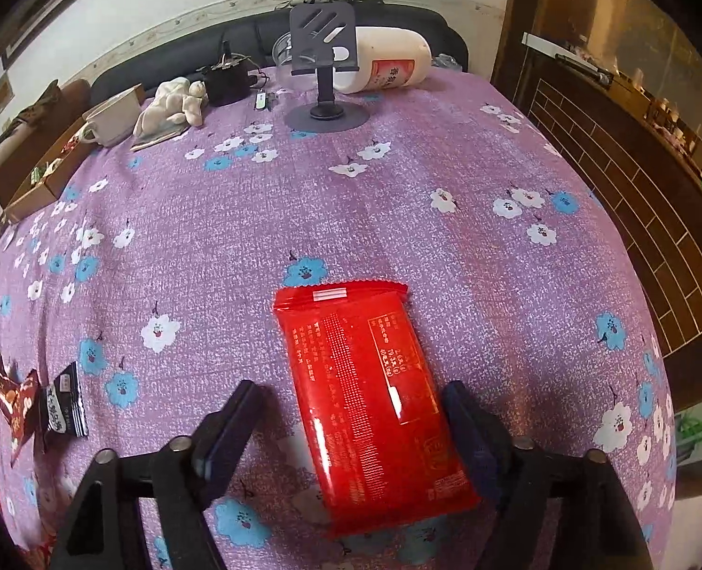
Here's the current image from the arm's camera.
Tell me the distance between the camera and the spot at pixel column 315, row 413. roughly 10.3 centimeters
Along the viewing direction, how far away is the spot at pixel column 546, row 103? roughly 71.0 centimeters
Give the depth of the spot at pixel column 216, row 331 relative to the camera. roughly 13.0 centimeters
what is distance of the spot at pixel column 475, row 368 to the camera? roughly 11.4 centimeters
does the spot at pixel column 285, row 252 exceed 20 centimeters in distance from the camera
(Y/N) N
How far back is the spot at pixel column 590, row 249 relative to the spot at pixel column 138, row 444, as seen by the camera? roughly 4.4 centimeters
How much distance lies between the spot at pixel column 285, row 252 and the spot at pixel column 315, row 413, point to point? roughly 8.9 centimeters
